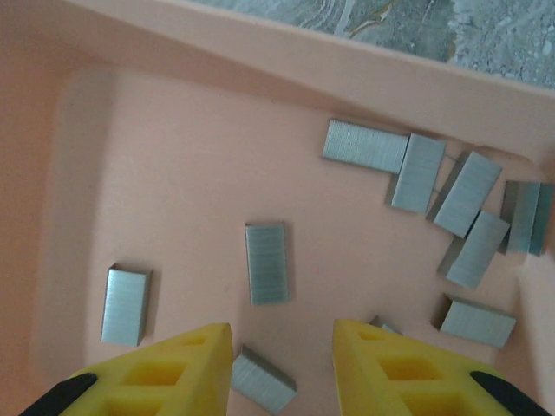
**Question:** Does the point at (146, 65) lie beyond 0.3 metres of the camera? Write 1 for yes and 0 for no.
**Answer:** 0

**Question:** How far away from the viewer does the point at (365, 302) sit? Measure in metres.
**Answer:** 0.119 metres.

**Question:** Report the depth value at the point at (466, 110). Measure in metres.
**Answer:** 0.113 metres.

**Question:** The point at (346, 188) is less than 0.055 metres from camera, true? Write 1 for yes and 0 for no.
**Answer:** 0

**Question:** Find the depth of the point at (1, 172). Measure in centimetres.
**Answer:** 9.1 centimetres.

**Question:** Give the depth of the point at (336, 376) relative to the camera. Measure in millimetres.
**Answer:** 89 millimetres.

